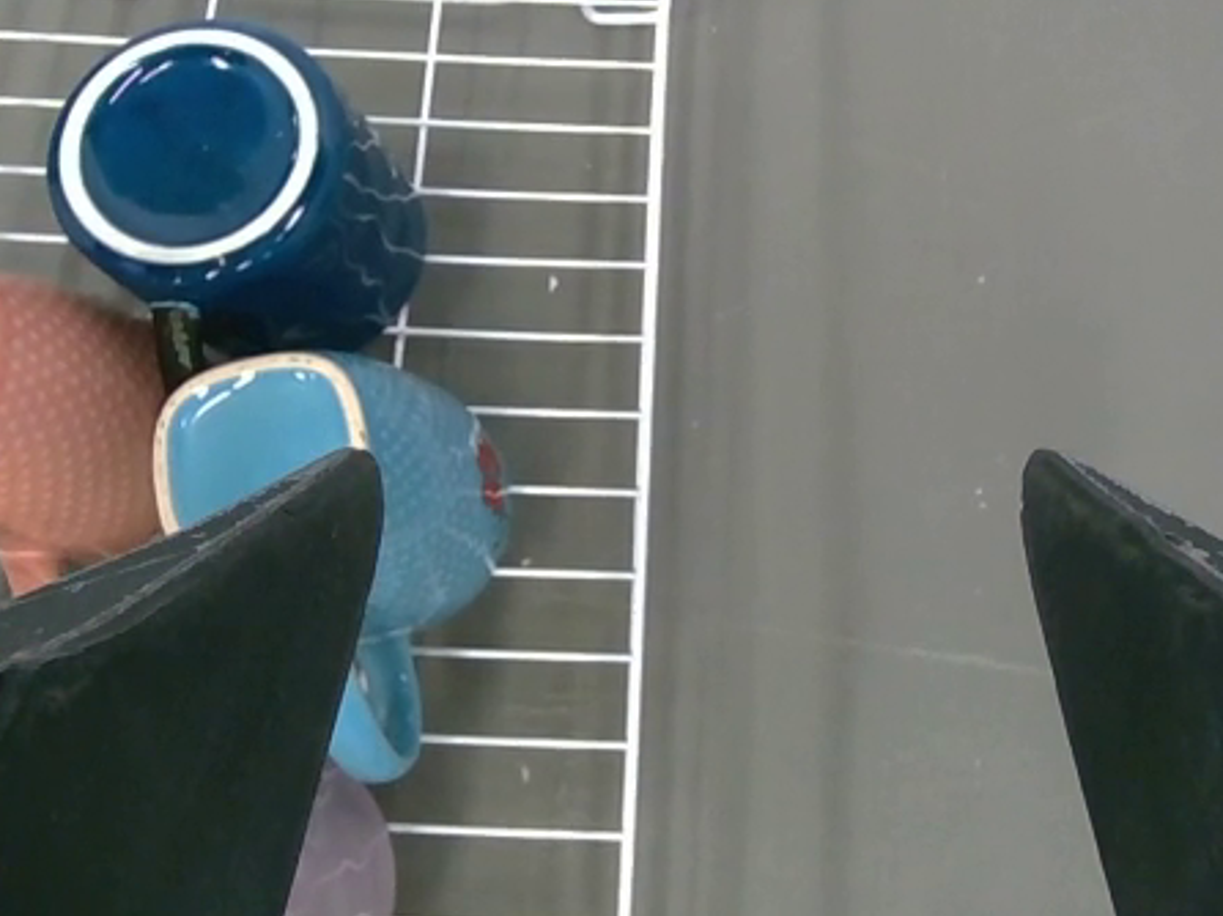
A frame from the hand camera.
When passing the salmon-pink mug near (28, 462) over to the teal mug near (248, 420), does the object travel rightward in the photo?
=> yes
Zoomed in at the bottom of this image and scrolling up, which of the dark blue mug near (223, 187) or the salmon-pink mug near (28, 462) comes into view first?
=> the salmon-pink mug
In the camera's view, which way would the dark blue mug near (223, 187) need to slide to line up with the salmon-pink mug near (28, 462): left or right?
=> left
